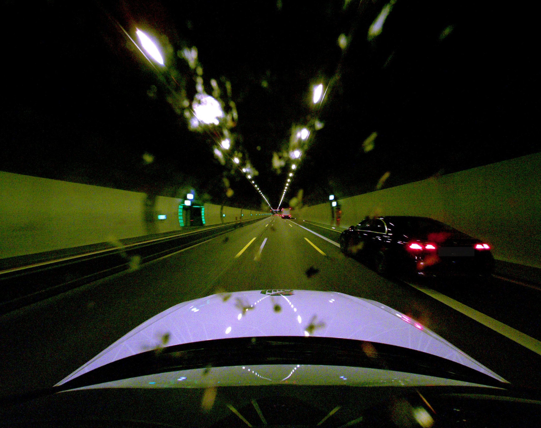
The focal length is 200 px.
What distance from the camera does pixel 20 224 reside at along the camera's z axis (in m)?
7.75

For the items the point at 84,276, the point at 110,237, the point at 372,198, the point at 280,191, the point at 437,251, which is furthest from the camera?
the point at 280,191

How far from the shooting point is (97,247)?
31.9 ft

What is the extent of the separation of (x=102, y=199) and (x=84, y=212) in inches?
49.7

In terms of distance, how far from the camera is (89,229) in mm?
10489

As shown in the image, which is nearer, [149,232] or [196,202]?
[149,232]

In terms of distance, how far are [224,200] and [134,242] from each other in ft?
77.8

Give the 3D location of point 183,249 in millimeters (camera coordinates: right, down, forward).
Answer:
(-4068, 1639, 9107)

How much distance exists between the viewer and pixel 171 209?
18715 mm

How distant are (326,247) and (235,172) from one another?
2070 cm

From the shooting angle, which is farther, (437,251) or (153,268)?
(153,268)

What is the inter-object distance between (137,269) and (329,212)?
24431 mm

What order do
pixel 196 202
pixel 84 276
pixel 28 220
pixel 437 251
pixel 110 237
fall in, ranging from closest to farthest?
pixel 437 251
pixel 84 276
pixel 28 220
pixel 110 237
pixel 196 202

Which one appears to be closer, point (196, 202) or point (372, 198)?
point (372, 198)

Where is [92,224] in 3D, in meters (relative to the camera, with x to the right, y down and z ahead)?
(-9.66, 0.62, 10.73)

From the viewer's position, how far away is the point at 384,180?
1226 cm

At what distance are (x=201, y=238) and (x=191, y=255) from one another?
162 inches

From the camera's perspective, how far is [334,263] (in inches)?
249

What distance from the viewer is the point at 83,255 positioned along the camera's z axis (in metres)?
8.06

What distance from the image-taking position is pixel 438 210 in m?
8.85

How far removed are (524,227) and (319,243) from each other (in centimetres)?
687

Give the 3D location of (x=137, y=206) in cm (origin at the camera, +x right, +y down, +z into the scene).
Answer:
(-958, -40, 1413)

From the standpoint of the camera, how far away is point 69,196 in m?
9.52
